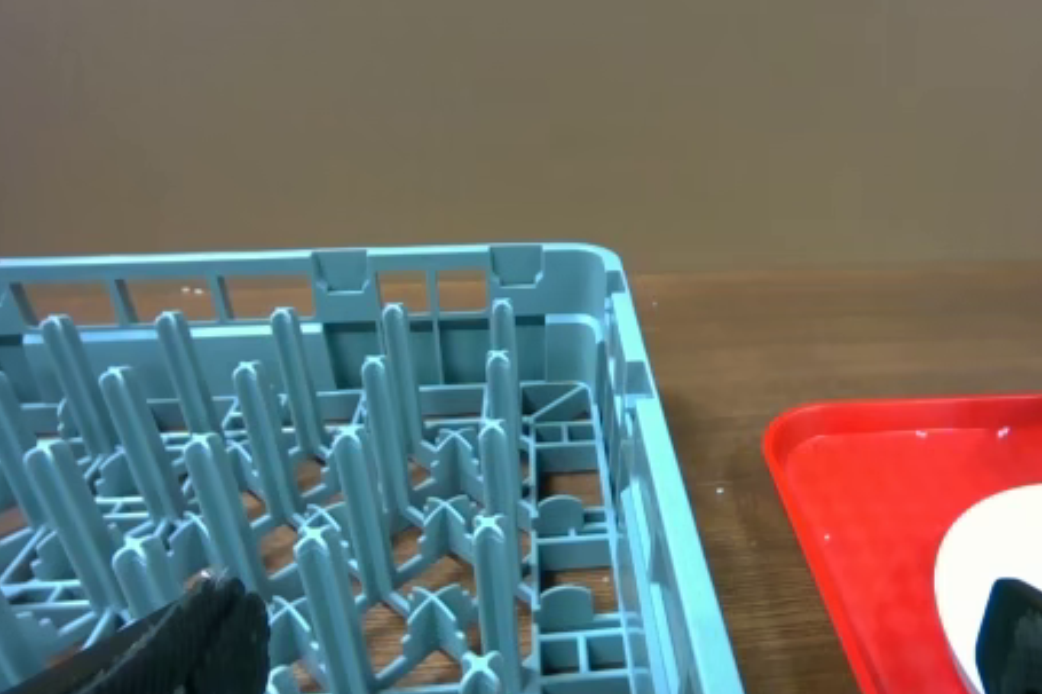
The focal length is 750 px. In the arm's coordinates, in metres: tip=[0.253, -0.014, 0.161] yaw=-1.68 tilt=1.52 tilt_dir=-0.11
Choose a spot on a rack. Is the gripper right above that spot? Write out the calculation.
Rack: pixel (646, 468)
Where the gripper would land: below the picture
Gap right in the picture ≈ 0.009 m
Gap up in the picture ≈ 0.113 m
Picture right, in the arm's axes = (cos(yaw), sin(yaw)) = (cos(-1.68), sin(-1.68)) = (-0.109, -0.994)
Picture up, in the arm's axes = (-sin(yaw), cos(yaw)) = (0.994, -0.109)
Move = gap right · picture right + gap up · picture up = 0.009 · (-0.109, -0.994) + 0.113 · (0.994, -0.109) = (0.111, -0.021) m
New position = tip + move = (0.253, -0.014) + (0.111, -0.021) = (0.364, -0.035) m
Distance to move = √(0.111² + (-0.021)²) = 0.113 m
Lined up (within 0.02 m)? 0.113 ≥ 0.02, so no
